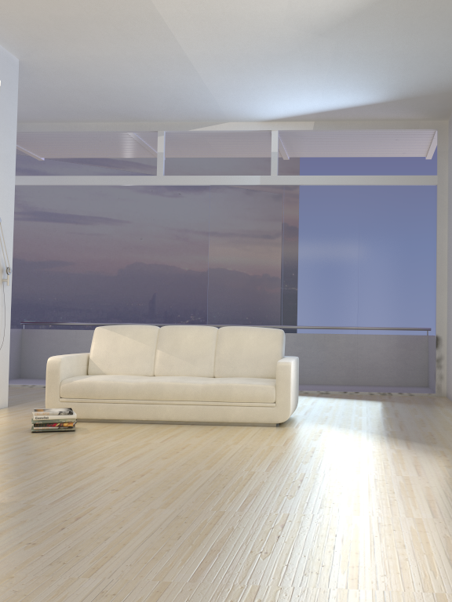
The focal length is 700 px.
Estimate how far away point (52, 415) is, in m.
5.572
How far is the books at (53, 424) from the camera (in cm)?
559.3
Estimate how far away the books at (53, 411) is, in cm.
559.0
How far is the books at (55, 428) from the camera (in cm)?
558.7
